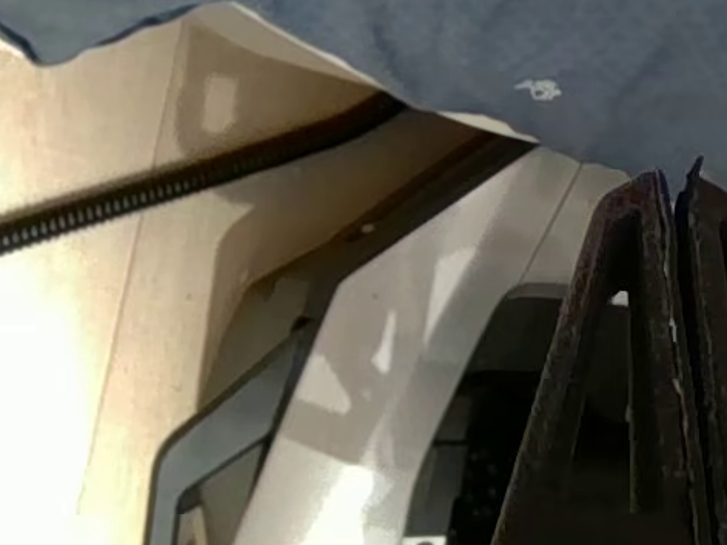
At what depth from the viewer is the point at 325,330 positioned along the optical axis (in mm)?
570

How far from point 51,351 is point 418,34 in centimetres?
56.1

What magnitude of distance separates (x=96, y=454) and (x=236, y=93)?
287 mm

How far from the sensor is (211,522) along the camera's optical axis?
610mm

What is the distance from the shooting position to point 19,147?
0.730 meters

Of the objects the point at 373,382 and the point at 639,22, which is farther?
the point at 373,382

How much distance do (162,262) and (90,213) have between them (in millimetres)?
60

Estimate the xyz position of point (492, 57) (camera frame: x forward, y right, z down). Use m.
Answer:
(0.280, 0.036, -0.061)

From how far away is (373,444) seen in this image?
1.893 ft

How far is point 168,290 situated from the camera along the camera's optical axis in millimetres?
778

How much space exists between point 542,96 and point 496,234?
26.0 cm

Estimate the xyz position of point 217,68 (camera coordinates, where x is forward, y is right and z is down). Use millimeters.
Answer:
(746, -100, -146)

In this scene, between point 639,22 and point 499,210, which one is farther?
point 499,210

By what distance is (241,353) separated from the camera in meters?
0.696

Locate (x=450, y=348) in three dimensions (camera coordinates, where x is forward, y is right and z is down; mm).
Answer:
(568, 50, 43)

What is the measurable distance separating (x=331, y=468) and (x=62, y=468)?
294 millimetres

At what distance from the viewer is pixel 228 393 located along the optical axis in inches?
23.07

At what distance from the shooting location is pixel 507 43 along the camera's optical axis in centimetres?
26.8

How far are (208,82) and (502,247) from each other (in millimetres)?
287

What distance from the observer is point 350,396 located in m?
0.572
